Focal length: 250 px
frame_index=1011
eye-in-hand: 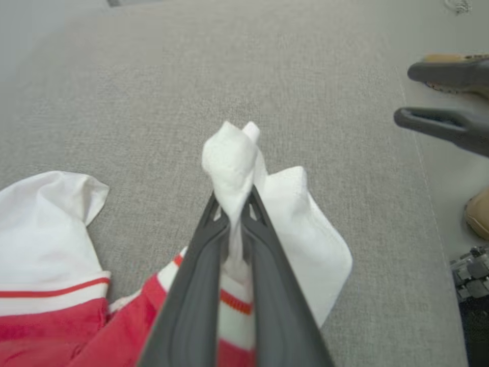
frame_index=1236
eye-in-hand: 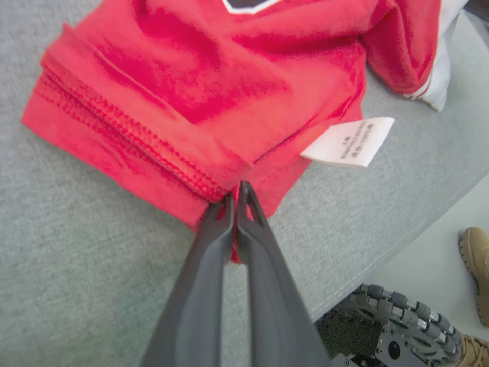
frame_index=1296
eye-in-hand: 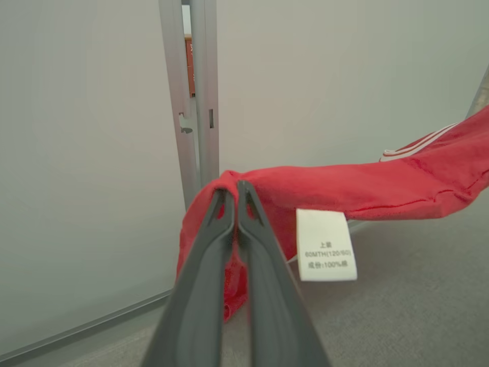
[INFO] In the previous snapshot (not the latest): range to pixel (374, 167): 179 mm
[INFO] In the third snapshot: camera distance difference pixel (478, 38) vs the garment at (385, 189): 538 mm
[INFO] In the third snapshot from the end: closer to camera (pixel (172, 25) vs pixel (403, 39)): Pixel (172, 25)
